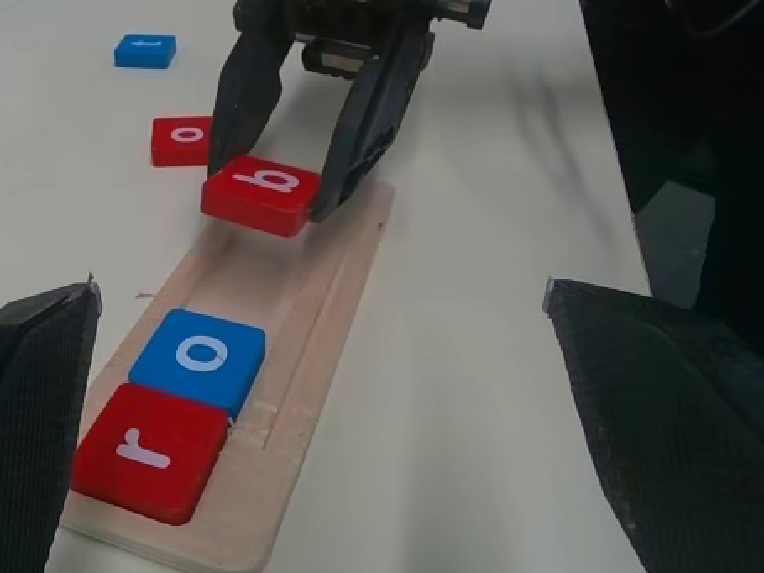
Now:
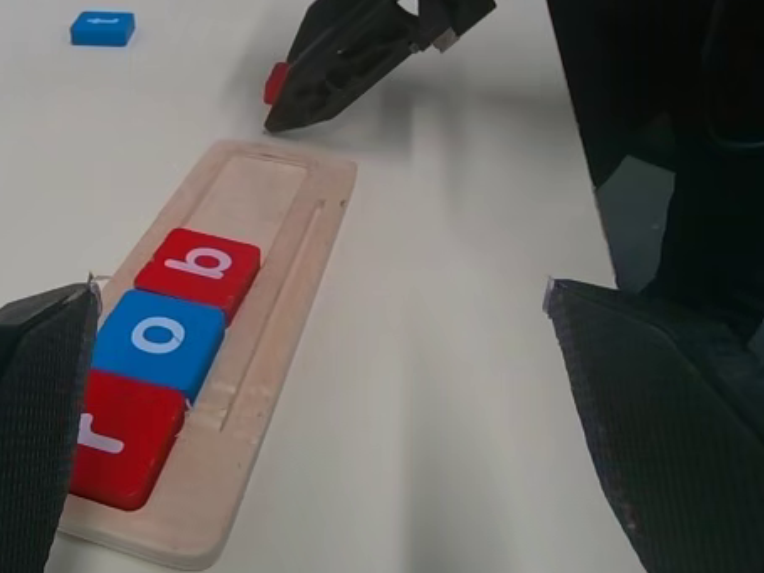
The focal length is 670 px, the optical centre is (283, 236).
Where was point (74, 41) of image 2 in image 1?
[118, 63]
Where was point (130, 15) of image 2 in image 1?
[171, 38]
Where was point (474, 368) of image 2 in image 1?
[513, 393]
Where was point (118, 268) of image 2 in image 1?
[161, 286]
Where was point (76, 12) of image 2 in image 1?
[120, 35]
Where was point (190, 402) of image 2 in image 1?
[233, 420]
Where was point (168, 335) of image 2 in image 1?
[212, 353]
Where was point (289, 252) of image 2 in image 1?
[329, 274]
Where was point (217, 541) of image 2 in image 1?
[259, 558]
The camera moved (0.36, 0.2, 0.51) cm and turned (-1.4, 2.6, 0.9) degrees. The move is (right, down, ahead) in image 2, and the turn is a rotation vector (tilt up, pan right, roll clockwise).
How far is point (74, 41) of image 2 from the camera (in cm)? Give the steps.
In image 1: (118, 63)
Lens distortion: small
Corrected for the turn = (118, 63) rotated by (1.4, -2.6, -0.9) degrees = (81, 46)
Shift in x = 81 − 74 = 7 px, too small to triangulate
Depth by eye ≈ 39.8 cm
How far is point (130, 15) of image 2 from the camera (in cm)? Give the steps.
In image 1: (171, 38)
Lens distortion: small
Corrected for the turn = (171, 38) rotated by (1.4, -2.6, -0.9) degrees = (135, 20)
Shift in x = 135 − 130 = 5 px, too small to triangulate
Depth by eye ≈ 40.7 cm
